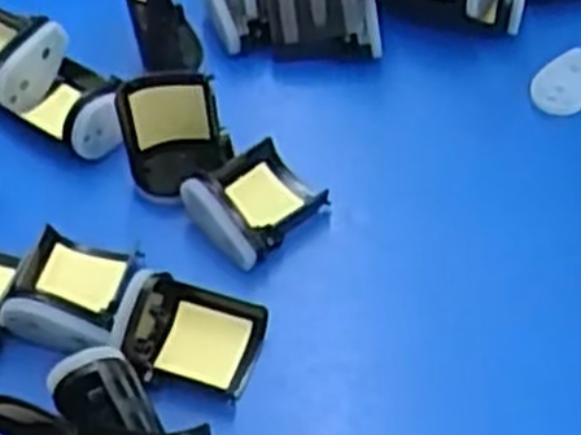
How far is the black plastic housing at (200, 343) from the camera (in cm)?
31.0
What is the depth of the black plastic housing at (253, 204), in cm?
33.8
